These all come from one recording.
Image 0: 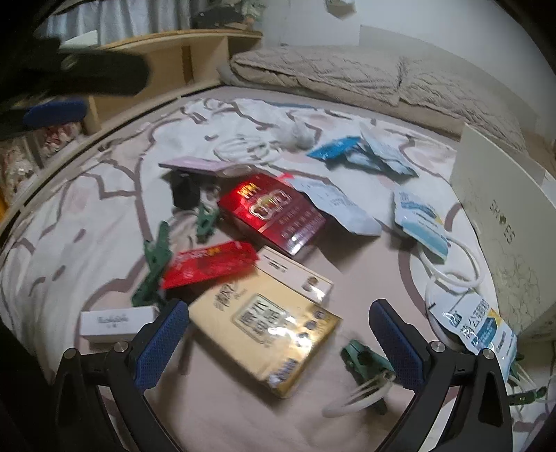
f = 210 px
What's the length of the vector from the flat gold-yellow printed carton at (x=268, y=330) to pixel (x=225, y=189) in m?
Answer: 0.155
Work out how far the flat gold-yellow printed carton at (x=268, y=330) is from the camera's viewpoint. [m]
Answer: 0.102
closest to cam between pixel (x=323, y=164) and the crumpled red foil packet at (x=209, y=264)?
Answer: crumpled red foil packet at (x=209, y=264)
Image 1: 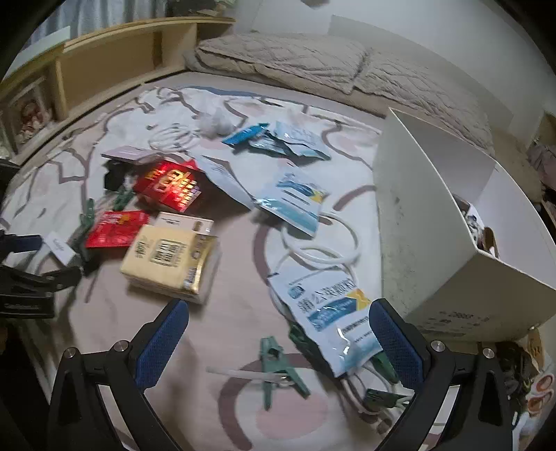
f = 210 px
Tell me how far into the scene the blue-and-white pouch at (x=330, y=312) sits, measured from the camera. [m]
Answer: 0.147
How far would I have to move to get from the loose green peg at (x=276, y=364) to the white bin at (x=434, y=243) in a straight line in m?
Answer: 0.135
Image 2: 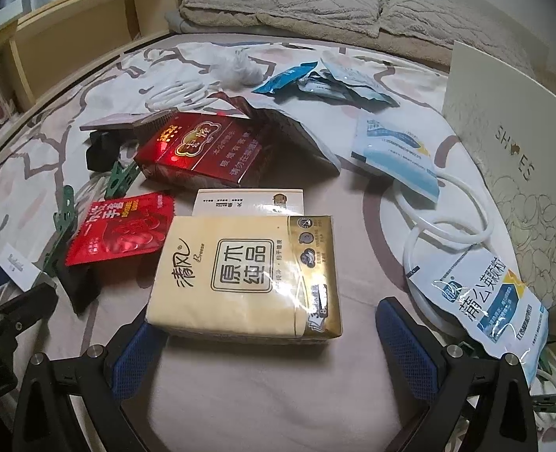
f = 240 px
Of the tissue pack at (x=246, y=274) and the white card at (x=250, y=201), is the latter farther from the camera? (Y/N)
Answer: Y
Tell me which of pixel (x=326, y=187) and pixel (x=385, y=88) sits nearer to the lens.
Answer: pixel (x=326, y=187)
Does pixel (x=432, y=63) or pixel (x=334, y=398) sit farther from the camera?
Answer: pixel (x=432, y=63)
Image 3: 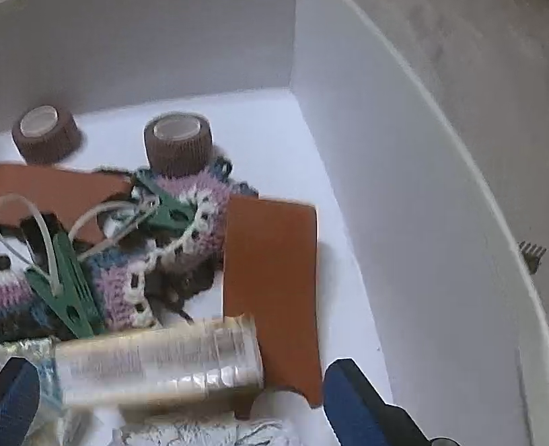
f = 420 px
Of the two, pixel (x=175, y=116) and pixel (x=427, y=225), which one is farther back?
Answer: pixel (x=175, y=116)
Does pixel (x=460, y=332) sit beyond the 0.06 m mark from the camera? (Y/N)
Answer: Y
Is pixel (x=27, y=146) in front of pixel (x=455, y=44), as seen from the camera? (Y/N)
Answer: Y
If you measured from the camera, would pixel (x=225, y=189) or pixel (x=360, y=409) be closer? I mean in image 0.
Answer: pixel (x=360, y=409)
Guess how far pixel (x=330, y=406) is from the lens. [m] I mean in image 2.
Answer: 0.076
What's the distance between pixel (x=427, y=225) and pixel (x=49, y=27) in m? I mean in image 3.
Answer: 0.254
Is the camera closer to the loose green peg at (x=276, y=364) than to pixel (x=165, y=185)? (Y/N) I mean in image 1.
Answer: Y
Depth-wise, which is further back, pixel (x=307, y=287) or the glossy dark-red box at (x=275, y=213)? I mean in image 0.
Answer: glossy dark-red box at (x=275, y=213)
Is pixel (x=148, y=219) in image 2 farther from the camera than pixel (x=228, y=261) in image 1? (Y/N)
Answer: N
